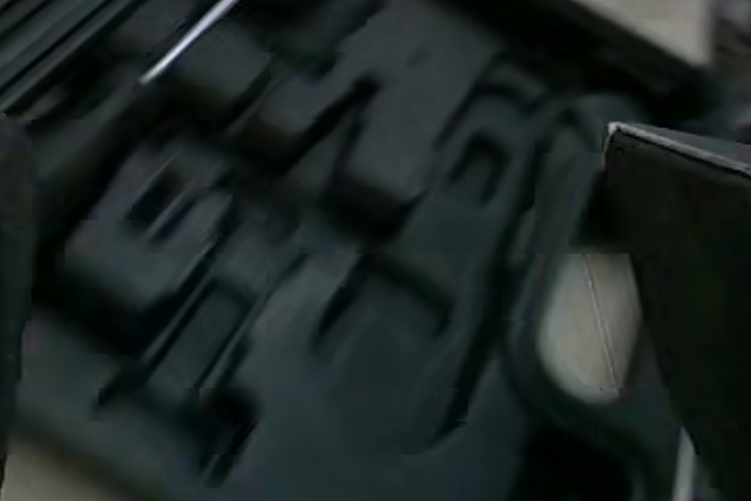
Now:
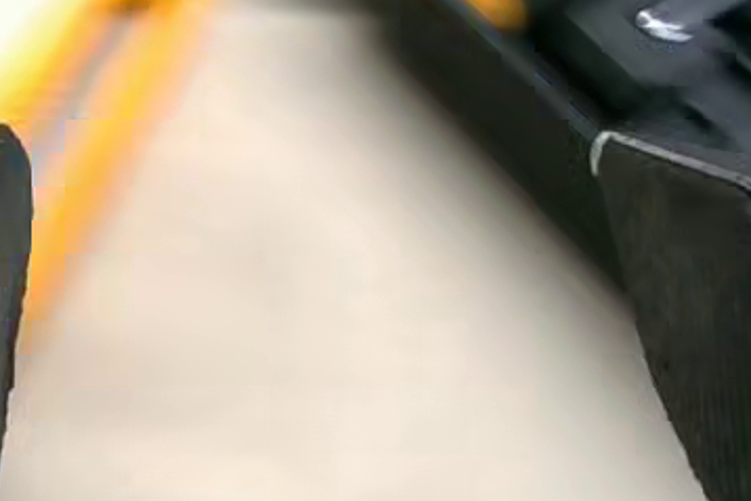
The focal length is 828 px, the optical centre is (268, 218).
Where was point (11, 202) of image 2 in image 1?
on the gripper
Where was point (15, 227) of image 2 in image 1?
on the gripper
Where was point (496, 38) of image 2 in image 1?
out of view
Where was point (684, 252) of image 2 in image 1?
on the gripper
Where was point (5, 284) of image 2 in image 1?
on the gripper
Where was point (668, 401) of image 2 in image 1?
on the gripper
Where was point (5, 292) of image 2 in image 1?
on the gripper
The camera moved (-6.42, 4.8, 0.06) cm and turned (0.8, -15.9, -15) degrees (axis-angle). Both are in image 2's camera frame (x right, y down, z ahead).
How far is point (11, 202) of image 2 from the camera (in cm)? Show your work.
In image 1: it moves with the camera, so can't triangulate
Depth ≈ 8.9 cm
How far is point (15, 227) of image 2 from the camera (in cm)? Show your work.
In image 1: it moves with the camera, so can't triangulate
Depth ≈ 9.2 cm
